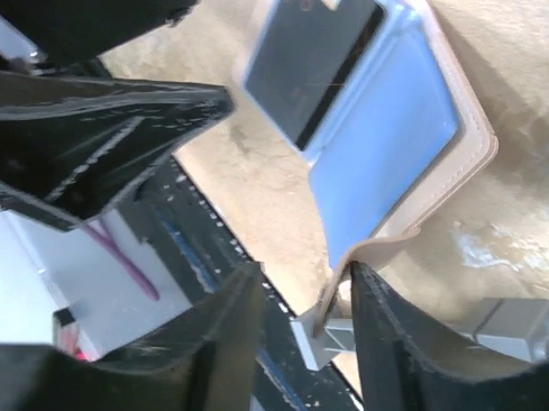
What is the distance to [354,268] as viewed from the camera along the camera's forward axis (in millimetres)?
135

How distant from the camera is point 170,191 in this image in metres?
0.37

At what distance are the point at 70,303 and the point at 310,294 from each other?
58.5 centimetres

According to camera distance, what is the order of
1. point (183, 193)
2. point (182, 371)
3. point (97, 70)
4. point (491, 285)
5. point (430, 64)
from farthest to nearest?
point (97, 70) > point (183, 193) > point (491, 285) > point (430, 64) > point (182, 371)

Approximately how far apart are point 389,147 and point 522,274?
0.08 meters

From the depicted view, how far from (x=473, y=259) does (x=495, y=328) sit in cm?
3.5

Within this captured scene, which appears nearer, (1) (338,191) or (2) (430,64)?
(2) (430,64)

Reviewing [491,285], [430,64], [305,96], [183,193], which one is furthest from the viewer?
[183,193]

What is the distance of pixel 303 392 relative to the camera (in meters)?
0.32

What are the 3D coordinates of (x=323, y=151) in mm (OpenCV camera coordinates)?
(25, -28, 225)

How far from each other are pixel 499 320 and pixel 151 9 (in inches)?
7.98

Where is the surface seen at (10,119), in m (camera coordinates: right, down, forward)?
(-0.085, -0.028, 0.148)

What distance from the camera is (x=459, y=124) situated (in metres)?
0.14

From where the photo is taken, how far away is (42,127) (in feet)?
0.51

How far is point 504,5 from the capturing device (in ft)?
0.50

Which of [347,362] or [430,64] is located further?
[347,362]

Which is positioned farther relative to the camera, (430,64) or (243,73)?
(243,73)

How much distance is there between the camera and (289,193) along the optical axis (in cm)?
26.9

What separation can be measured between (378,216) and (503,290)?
6.8 centimetres

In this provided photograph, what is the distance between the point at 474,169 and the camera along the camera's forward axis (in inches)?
5.23

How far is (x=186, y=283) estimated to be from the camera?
0.40m

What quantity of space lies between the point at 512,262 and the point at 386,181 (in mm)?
66

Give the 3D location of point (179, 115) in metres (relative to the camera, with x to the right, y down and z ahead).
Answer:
(-0.036, -0.034, 0.171)
